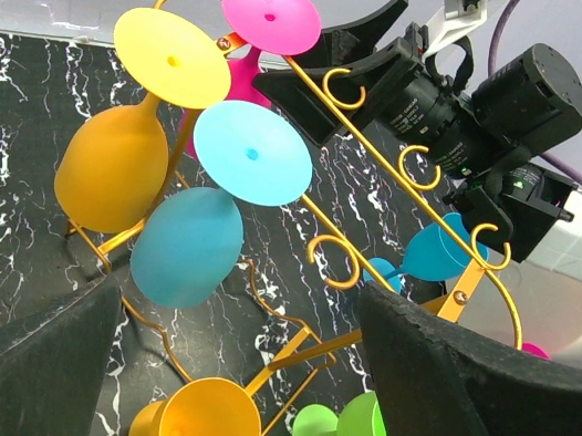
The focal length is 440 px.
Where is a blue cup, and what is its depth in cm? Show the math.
Location: (189, 244)
Endpoints: (147, 221), (229, 270)
Span in the image = √((229 − 147)² + (270 − 221)²) = 96 px
True span ≈ 6.9 cm
Distance from the camera = focal length × true span / span in the image = 440 × 6.9 / 96 = 31.6 cm
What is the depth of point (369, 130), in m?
0.854
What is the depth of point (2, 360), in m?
0.077
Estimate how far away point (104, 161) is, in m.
0.309
